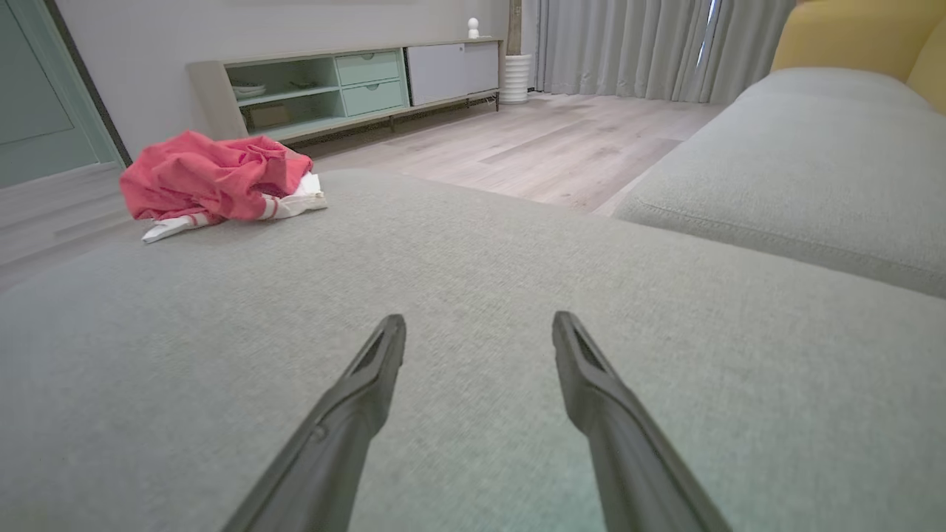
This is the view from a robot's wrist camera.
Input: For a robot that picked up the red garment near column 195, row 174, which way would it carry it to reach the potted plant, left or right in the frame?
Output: right
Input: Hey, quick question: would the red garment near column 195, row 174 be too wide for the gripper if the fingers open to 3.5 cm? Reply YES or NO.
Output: YES
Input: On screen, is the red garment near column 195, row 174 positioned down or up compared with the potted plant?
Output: down
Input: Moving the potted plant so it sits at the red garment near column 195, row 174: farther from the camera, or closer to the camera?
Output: closer
